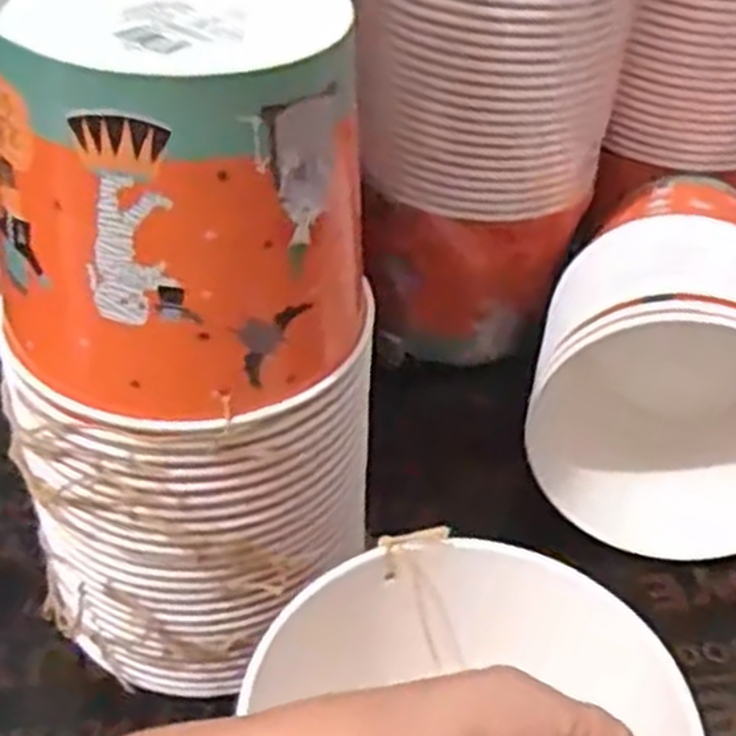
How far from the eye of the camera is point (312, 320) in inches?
15.29

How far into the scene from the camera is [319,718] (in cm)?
27.4

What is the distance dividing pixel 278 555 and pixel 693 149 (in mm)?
445

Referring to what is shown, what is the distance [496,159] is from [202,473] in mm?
317

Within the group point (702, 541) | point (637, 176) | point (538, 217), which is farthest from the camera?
point (637, 176)

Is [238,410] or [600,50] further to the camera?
[600,50]

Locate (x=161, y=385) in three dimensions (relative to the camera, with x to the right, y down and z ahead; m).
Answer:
(-0.079, 0.007, 0.374)

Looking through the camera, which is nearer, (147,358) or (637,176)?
(147,358)

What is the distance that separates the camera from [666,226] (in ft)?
1.941

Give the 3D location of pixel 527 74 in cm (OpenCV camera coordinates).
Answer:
(9.6, -17.5, 58.2)

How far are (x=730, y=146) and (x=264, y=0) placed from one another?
0.435 metres

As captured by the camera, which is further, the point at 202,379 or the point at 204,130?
the point at 202,379

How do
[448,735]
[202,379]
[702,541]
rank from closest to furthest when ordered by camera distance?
[448,735] → [202,379] → [702,541]

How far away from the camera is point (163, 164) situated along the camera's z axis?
0.322m

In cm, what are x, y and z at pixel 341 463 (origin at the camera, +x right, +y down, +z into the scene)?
(-1.2, 4.5, 45.2)

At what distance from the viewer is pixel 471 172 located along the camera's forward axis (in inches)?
24.46

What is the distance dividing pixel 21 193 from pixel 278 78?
0.331 feet

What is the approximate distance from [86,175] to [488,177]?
34.3 centimetres

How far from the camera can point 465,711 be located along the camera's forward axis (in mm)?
270

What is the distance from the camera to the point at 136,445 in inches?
15.03

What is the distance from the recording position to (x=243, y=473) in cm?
40.4

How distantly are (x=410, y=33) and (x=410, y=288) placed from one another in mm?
191

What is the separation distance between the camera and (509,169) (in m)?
0.618
